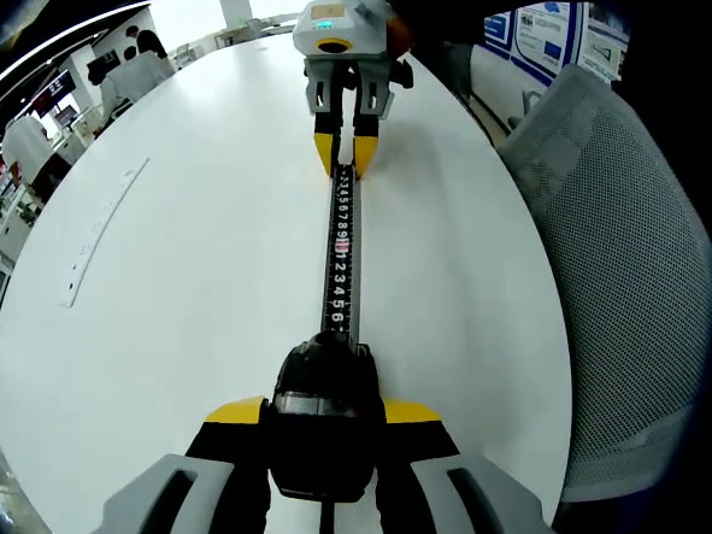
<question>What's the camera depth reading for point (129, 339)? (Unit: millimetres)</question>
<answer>The camera is 166 mm from point (129, 339).</answer>
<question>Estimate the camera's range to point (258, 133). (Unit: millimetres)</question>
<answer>Its depth is about 321 mm.</answer>
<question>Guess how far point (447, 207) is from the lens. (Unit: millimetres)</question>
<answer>Depth: 241 mm.</answer>
